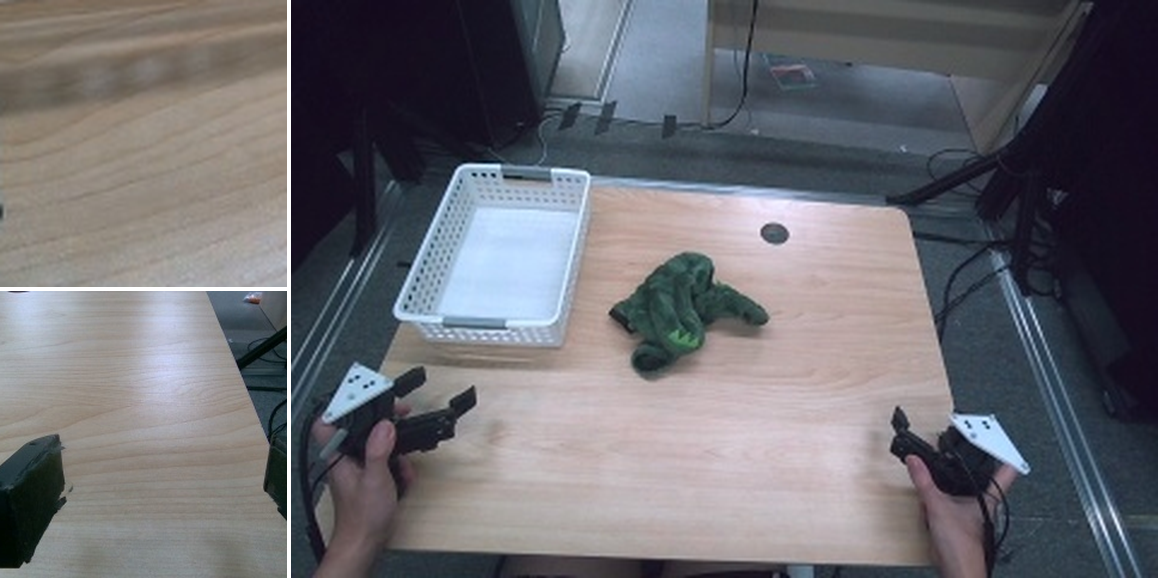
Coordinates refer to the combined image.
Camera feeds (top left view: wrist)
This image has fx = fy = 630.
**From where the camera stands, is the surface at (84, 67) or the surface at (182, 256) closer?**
The surface at (182, 256)

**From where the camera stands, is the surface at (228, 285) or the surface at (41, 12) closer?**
The surface at (228, 285)

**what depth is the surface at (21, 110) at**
14.7 cm

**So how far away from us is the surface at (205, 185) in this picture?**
14.0 cm

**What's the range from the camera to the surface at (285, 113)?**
15.5 cm

